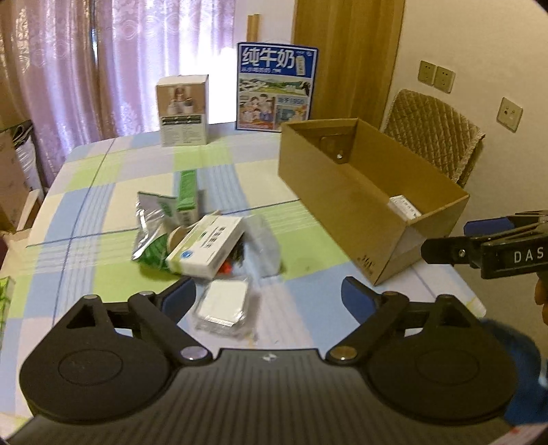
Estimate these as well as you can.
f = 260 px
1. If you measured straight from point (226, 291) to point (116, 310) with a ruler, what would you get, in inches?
around 9.1 in
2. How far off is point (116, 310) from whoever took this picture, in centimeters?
around 8.2 cm
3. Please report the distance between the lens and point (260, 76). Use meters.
around 0.650 m
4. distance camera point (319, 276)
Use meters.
around 0.378 m
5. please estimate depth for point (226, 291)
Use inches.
around 12.1 in
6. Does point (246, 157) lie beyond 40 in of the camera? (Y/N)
N
